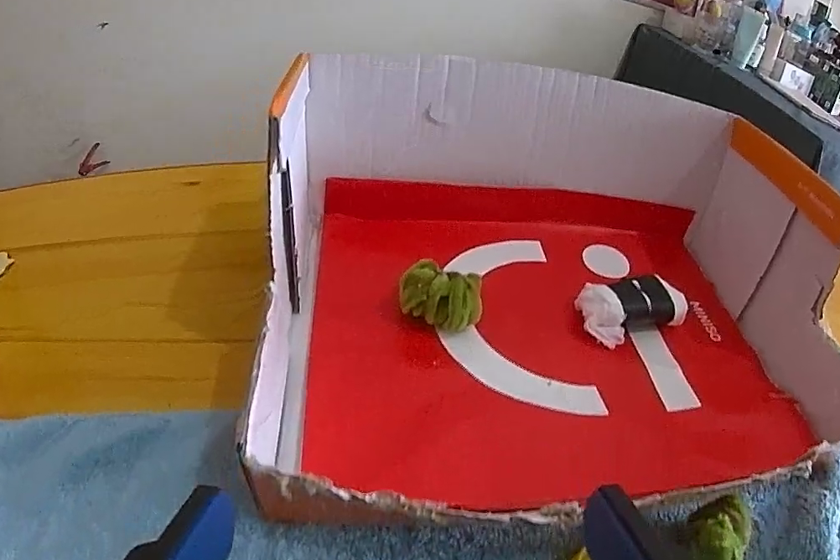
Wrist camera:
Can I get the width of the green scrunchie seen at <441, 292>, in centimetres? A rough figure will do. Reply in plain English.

Width-wise, the green scrunchie seen at <441, 292> comes in at 3 cm.

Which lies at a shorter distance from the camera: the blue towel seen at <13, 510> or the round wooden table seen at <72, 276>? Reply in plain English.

Of the blue towel seen at <13, 510> and the round wooden table seen at <72, 276>, the lower depth value goes to the blue towel.

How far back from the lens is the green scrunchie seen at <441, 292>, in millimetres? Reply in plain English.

The camera sees the green scrunchie seen at <441, 292> at a depth of 237 mm.

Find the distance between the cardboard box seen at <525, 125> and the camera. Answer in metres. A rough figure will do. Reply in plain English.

The distance between the lens and the cardboard box seen at <525, 125> is 0.28 m.

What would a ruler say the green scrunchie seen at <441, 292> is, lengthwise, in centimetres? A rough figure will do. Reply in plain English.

From one end to the other, the green scrunchie seen at <441, 292> is roughly 4 cm.

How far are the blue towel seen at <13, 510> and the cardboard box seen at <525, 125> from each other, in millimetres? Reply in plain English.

The distance separating the blue towel seen at <13, 510> and the cardboard box seen at <525, 125> is roughly 334 mm.

